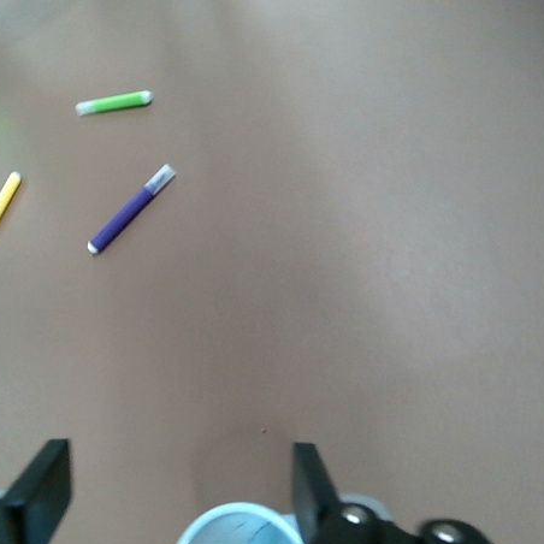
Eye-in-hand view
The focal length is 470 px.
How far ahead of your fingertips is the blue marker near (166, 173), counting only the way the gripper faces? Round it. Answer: 39 cm.
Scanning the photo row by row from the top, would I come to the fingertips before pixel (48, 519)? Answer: Yes.
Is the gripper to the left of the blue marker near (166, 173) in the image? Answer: No.
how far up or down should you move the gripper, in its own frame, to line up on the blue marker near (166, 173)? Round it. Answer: Up by 15 cm.
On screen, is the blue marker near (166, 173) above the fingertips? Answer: Yes.
